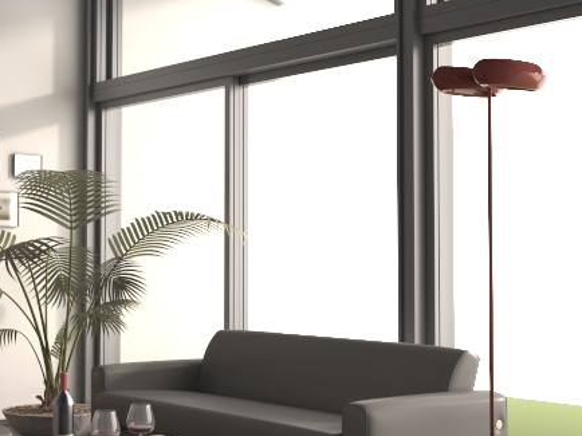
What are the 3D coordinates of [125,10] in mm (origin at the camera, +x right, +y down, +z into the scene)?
(-1230, -1545, 8741)

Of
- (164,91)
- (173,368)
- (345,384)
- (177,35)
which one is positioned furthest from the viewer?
(177,35)

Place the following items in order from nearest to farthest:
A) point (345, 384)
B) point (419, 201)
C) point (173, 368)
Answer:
point (345, 384)
point (419, 201)
point (173, 368)

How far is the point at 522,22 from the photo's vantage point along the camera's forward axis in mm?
5559

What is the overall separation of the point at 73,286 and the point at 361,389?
10.4 ft

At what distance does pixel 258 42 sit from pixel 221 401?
14.8ft

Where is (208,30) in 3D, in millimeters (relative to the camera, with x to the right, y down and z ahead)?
(-644, -1465, 9229)

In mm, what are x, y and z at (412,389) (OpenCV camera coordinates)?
(527, 751, 5284)

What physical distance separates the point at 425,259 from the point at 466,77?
6.04 ft

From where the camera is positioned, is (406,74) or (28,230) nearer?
(406,74)

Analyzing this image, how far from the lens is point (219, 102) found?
365 inches

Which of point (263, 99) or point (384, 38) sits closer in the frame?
point (384, 38)

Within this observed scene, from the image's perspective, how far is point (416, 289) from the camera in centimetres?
593

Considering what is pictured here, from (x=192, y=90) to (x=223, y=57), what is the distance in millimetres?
422

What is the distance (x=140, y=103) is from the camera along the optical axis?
812 cm

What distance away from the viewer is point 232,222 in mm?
7241

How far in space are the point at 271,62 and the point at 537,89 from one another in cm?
280

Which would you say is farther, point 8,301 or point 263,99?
point 263,99

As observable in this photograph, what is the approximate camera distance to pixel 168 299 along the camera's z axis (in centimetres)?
891

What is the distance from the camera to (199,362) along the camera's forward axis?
6.51 meters

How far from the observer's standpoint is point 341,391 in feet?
18.4

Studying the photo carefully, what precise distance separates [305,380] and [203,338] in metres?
3.38

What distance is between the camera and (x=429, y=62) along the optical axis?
5.99 meters
